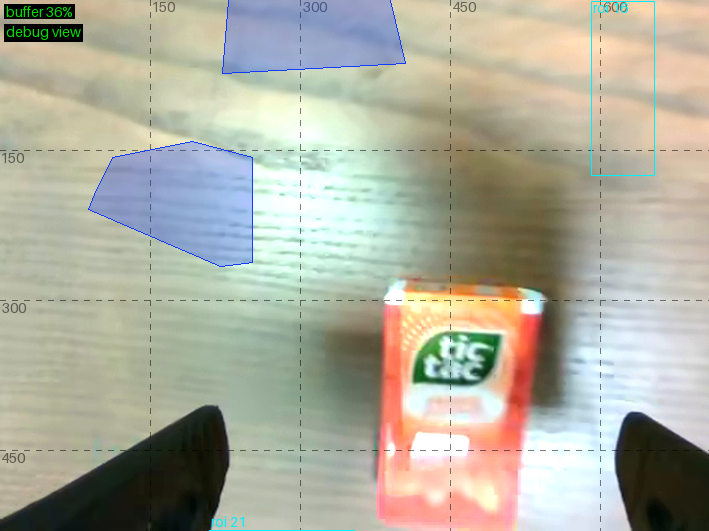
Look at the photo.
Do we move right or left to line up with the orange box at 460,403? Right.
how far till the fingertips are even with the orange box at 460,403 ~2.4 cm.
